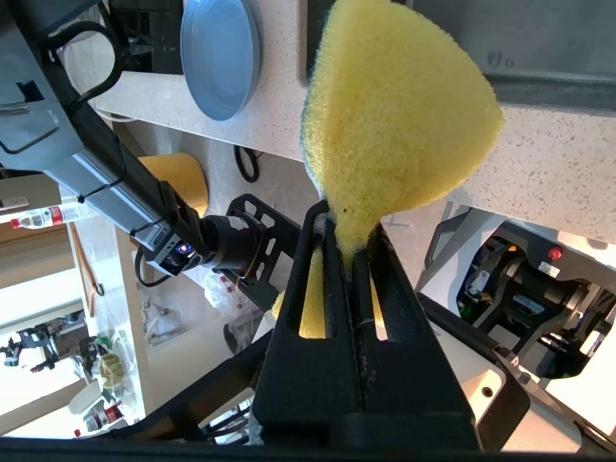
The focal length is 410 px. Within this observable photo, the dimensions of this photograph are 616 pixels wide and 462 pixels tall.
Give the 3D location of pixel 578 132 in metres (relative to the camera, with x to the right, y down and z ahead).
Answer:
(0.221, -0.080, 0.340)

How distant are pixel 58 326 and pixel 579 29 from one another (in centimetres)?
483.2

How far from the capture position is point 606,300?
3.359 feet

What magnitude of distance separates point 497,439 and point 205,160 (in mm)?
2371

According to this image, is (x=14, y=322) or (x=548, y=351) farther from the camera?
(x=14, y=322)

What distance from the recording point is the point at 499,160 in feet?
1.28

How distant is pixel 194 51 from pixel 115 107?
0.45 meters

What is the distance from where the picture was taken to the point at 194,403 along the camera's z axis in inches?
12.42

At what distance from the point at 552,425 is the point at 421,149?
0.45m

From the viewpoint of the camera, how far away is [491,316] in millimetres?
1042

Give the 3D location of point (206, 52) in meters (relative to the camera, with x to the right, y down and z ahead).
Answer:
(-0.170, -0.294, 0.679)

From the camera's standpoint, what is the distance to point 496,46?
56.2cm

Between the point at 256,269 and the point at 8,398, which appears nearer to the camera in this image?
the point at 256,269

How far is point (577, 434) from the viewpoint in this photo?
1.332ft

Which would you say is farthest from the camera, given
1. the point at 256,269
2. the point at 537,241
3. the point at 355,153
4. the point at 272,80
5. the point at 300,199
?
the point at 300,199

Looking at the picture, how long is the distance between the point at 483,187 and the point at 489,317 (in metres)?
0.73

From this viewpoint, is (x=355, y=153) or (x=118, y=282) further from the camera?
(x=118, y=282)

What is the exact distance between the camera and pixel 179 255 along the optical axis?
57.3cm

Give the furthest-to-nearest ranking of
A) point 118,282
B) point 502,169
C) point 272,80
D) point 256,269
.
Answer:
point 118,282, point 256,269, point 272,80, point 502,169

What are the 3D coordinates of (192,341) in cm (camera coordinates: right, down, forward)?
(-67.2, 63.4, 236.0)

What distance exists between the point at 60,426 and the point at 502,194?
4623 millimetres

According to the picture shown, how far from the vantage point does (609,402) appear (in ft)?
3.12

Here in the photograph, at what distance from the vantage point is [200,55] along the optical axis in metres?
0.69
